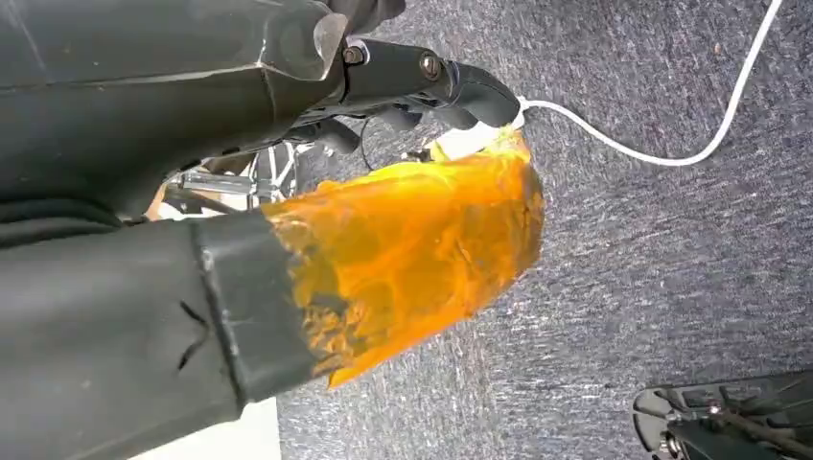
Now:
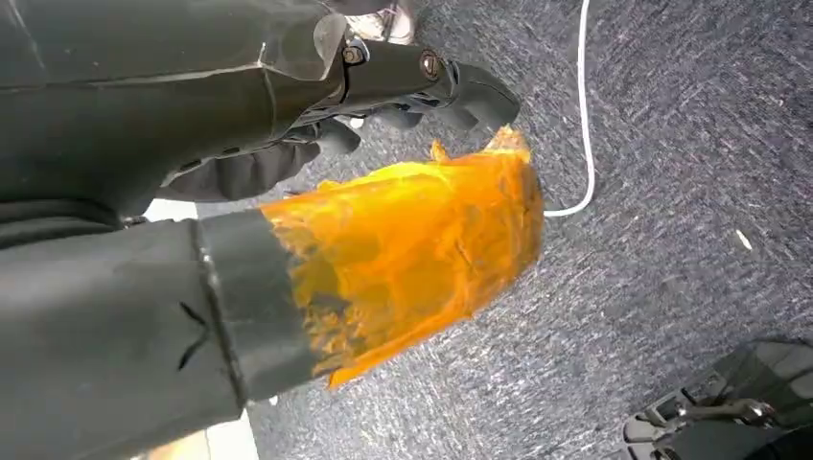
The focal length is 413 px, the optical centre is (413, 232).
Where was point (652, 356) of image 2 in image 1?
[699, 343]
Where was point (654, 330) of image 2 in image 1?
[715, 318]
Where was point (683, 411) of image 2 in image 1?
[714, 409]
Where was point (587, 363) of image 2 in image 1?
[622, 325]
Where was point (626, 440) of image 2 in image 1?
[634, 407]
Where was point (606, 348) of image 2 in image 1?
[650, 318]
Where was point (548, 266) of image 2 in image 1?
[621, 215]
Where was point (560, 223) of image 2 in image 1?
[654, 173]
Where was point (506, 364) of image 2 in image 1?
[535, 297]
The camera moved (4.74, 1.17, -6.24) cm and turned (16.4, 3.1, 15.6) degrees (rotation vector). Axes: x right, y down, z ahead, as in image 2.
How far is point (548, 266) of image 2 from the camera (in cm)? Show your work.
Same point in image 1: (621, 215)
Lens distortion: small
Corrected for the turn = (621, 215) rotated by (-16.4, -3.1, -15.6) degrees = (600, 280)
Shift in x = 600 - 548 = 52 px
Pixels from centre = 600 - 413 = 187 px
Depth = (focal length * move right - pixels from centre * move ahead) / shift = (413 * 4.74 - 187 * (-6.24)) / 52 = (1957.62 - (-1166.88)) / 52 = 3124.5 / 52 = 60.1 cm
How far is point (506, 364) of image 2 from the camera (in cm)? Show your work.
Same point in image 1: (535, 297)
Lens distortion: small
Corrected for the turn = (535, 297) rotated by (-16.4, -3.1, -15.6) degrees = (550, 388)
Shift in x = 550 - 506 = 44 px
Pixels from centre = 550 - 413 = 137 px
Depth = (focal length * move right - pixels from centre * move ahead) / shift = (413 * 4.74 - 137 * (-6.24)) / 44 = (1957.62 - (-854.88)) / 44 = 2812.5 / 44 = 63.9 cm
